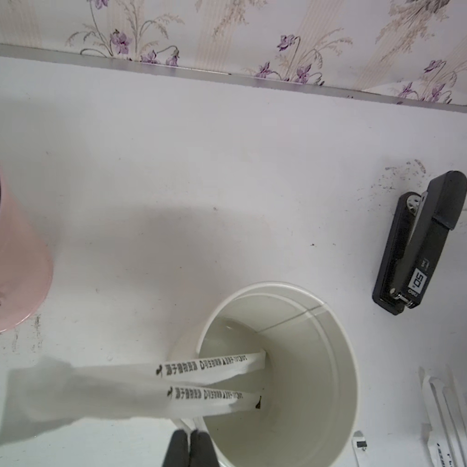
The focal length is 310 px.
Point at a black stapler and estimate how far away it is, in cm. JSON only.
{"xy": [425, 217], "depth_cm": 31.9}
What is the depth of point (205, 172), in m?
0.324
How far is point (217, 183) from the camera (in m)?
0.323
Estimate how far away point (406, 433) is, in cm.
28.8
